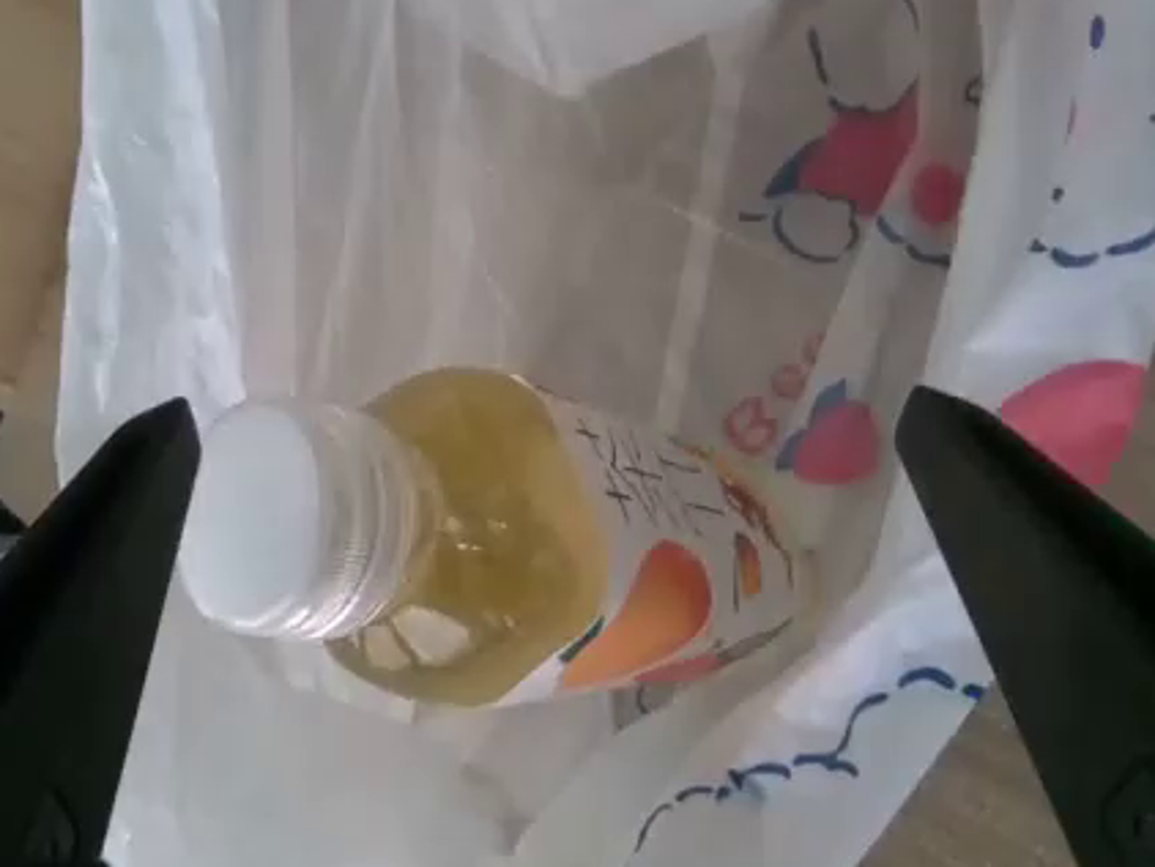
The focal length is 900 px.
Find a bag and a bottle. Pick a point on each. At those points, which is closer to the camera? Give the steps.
Bag: pixel (745, 203), depth ≈ 29.1 cm
Bottle: pixel (521, 553), depth ≈ 14.8 cm
Comparison: 14.8 < 29.1
Closer to the camera: bottle
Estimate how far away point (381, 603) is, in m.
0.138
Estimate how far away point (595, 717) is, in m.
0.274
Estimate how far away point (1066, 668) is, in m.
0.087
